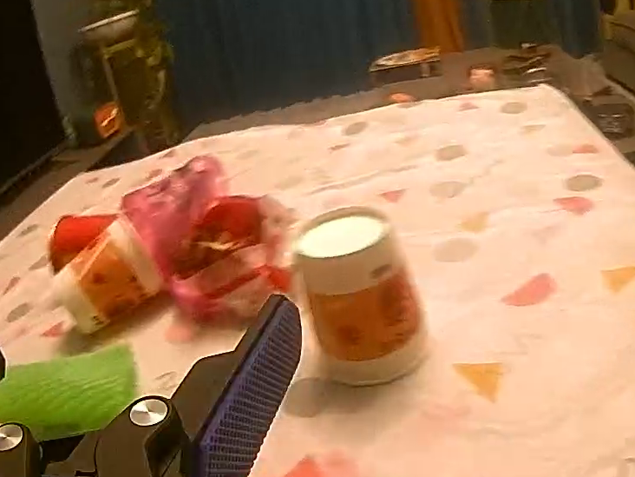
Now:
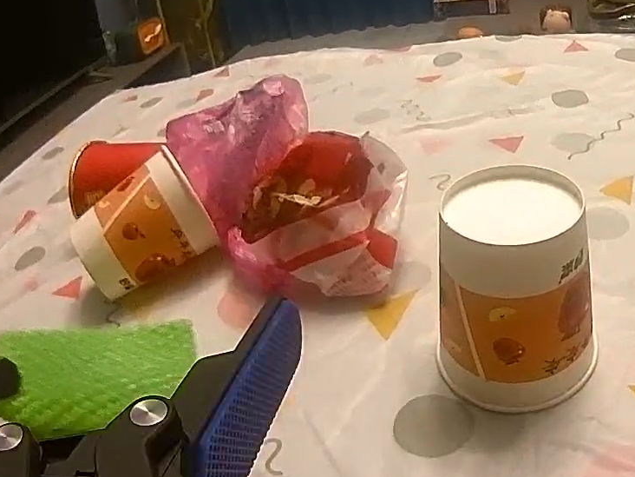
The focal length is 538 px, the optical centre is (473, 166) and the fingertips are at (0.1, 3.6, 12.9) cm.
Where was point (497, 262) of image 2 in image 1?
[326, 270]
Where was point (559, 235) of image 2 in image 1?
[366, 248]
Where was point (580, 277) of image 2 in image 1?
[394, 279]
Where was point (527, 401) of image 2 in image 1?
[374, 375]
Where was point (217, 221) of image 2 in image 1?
[162, 269]
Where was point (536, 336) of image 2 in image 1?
[367, 323]
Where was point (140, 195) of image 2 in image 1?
[103, 251]
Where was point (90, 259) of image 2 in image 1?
[70, 304]
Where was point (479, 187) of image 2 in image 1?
[327, 223]
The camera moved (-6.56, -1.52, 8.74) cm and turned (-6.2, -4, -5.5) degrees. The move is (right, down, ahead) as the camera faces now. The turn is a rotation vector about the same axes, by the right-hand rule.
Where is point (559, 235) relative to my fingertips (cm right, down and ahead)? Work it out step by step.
Same point in image 1: (366, 248)
Lens distortion: small
Without the rotation = (366, 248) rotated by (6.2, 4, 5.5) degrees = (401, 180)
Parallax in x = 401 - 559 = -158 px
Pixels from centre = 401 - 473 = -72 px
Depth = (focal length * move right - pixels from centre * move ahead) / parallax = (538 * (-6.56) - (-72) * 8.74) / (-158) = (-3529.28 - (-629.28)) / (-158) = -2900 / (-158) = 18.4 cm
Right of the camera = (x - centre x) * depth / focal length = (559 - 473) * 18.4 / 538 = 2.9 cm
Down from the camera = (y - centre y) * depth / focal length = (235 - 166) * 18.4 / 538 = 2.4 cm
Offset = (right, down, depth) - fingertips = (2.9, 2.4, 18.4) - (0.1, 3.6, 12.9) = (2.8, -1.2, 5.5) cm
Would the fingertips close on that exact spot? no
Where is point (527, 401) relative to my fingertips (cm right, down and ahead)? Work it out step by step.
Same point in image 1: (374, 375)
Lens distortion: too large to triangulate
Depth: about 19.9 cm
Right of the camera: about 2.2 cm
Down from the camera: about 9.4 cm
Offset = (right, down, depth) - fingertips = (2.2, 9.4, 19.9) - (0.1, 3.6, 12.9) = (2.1, 5.8, 7.0) cm
Would the fingertips close on that exact spot? no
